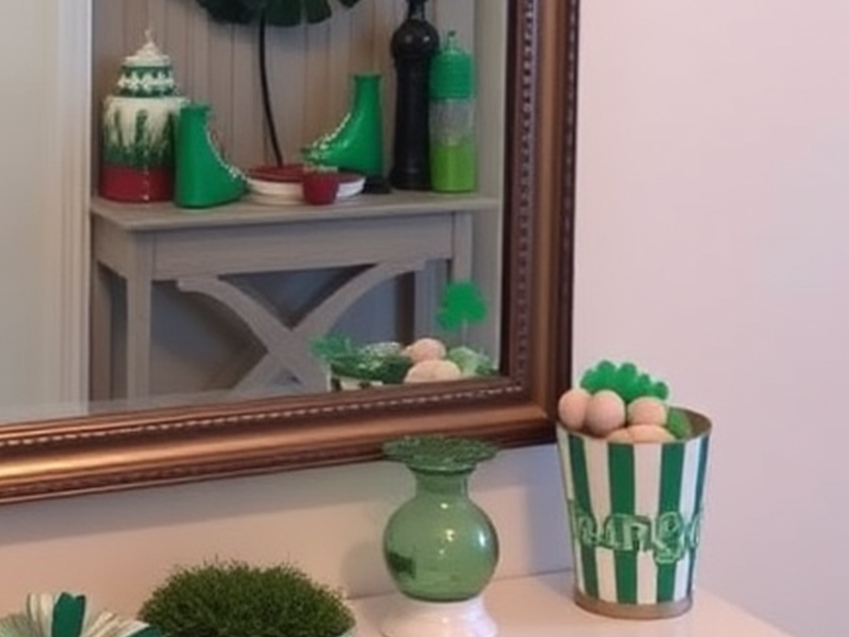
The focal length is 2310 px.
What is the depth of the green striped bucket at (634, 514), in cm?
198.8
